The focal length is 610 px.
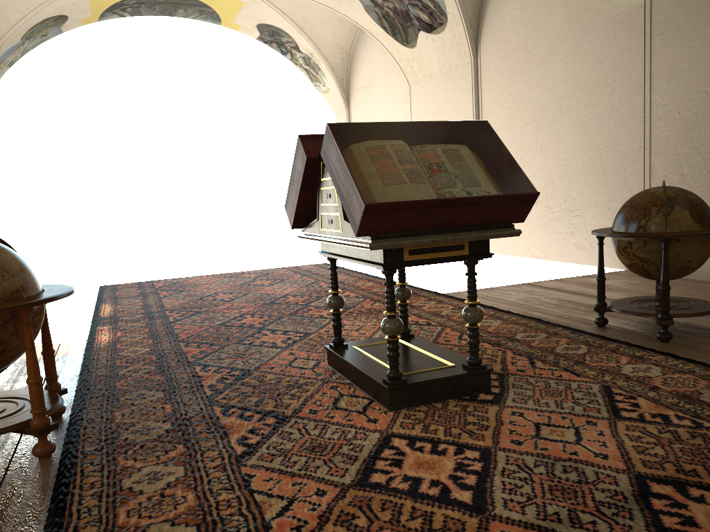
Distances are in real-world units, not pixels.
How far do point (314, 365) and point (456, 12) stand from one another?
33.3 feet

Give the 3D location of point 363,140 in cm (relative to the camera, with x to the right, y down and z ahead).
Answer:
(6, -91, 404)

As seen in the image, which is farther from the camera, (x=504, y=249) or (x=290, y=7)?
(x=290, y=7)

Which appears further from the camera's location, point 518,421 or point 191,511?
point 518,421

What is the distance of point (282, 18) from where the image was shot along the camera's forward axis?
18.2m

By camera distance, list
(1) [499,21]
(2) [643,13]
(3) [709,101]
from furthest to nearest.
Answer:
(1) [499,21], (2) [643,13], (3) [709,101]

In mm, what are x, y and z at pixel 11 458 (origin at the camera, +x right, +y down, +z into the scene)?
(-2134, 1123, 3818)

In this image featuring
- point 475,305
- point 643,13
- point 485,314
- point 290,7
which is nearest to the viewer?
point 475,305

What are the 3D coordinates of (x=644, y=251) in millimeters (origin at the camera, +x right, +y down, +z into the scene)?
(2659, -250, 5646)

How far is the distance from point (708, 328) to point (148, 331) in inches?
237

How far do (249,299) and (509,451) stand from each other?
6.28 m

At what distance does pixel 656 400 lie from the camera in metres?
4.05

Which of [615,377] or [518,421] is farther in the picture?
[615,377]

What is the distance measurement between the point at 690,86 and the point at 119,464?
8554 mm

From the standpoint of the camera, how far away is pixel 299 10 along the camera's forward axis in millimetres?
17851

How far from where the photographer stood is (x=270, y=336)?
6.64 metres

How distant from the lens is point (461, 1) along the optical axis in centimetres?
1267

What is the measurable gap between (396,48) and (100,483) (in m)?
14.4

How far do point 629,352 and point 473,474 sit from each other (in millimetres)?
2668

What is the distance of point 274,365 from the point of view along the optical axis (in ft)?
17.9

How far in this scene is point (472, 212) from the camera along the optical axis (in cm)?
397

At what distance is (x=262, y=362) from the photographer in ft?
18.4

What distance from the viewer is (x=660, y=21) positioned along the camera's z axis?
8.77 m
